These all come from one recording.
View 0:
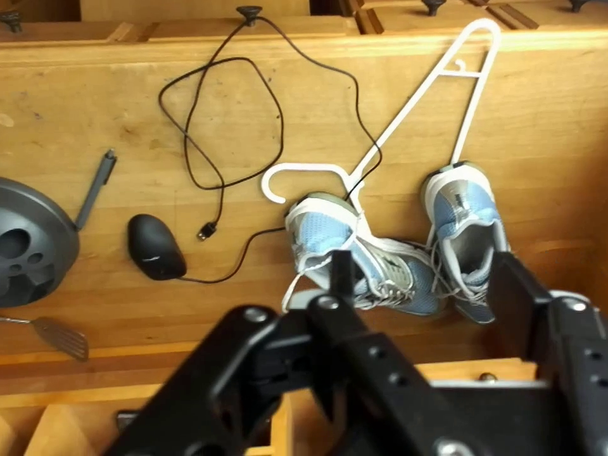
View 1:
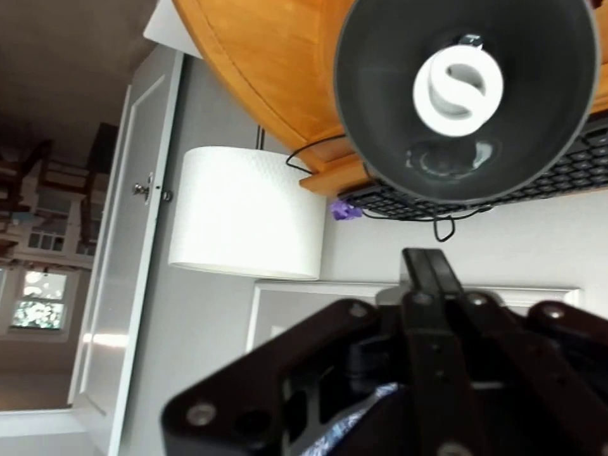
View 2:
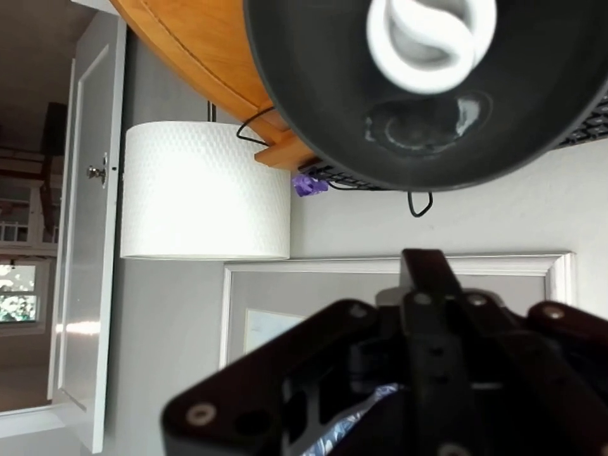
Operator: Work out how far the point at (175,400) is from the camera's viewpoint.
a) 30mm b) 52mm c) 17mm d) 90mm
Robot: d
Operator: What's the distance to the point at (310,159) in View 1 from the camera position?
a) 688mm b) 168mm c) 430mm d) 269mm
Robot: a
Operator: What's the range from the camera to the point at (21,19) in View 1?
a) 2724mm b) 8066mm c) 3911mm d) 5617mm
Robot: a
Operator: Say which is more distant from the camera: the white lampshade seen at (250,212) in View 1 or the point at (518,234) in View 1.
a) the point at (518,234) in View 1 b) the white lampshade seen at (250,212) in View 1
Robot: b
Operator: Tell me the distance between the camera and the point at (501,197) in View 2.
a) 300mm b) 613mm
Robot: b
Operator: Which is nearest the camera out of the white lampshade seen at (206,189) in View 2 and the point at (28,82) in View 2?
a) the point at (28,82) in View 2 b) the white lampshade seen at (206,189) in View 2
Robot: b
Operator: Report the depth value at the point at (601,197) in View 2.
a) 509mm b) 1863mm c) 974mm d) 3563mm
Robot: a
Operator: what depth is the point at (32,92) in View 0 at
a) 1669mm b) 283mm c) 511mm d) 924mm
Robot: c
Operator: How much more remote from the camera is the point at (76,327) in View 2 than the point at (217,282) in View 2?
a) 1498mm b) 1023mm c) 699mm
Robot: b
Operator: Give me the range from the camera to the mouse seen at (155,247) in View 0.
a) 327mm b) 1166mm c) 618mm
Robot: c
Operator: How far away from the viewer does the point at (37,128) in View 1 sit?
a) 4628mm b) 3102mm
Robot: a
